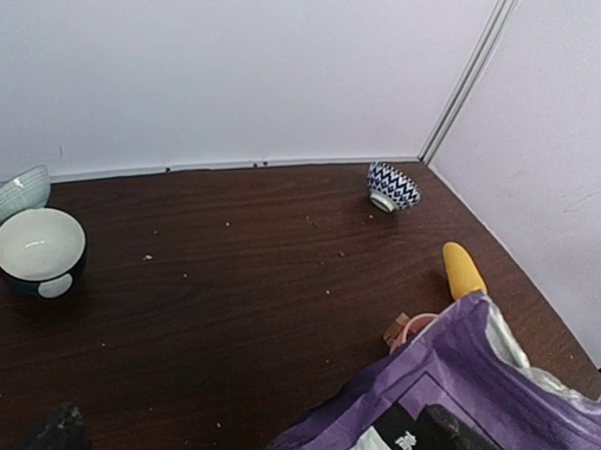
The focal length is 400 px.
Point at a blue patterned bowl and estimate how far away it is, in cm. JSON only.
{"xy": [394, 191], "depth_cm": 67.3}
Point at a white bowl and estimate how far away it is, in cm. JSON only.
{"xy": [28, 191], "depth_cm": 43.4}
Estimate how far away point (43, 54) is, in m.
0.46
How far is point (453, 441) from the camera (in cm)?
7.2
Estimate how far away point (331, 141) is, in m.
0.82
